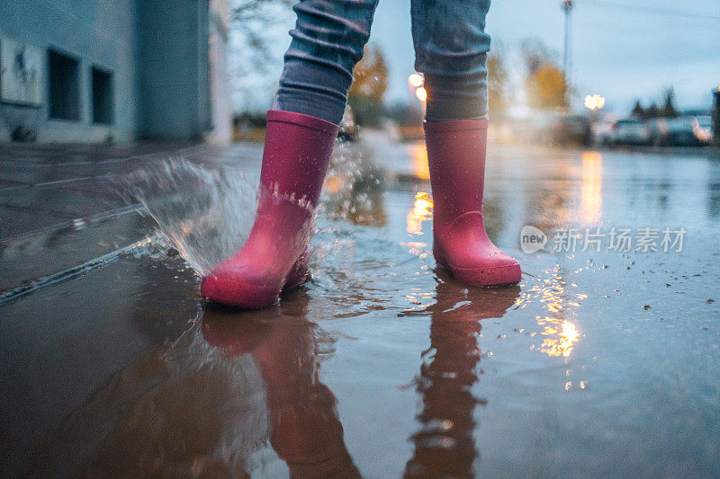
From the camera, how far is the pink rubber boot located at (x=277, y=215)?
112.8 cm from the camera.
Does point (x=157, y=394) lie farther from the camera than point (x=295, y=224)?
no
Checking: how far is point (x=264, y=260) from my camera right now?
Close to 111.1 cm.
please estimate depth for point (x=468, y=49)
The camera is 126.9 cm from point (x=468, y=49).
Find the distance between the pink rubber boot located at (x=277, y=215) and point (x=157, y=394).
Around 31.9 cm, point to point.
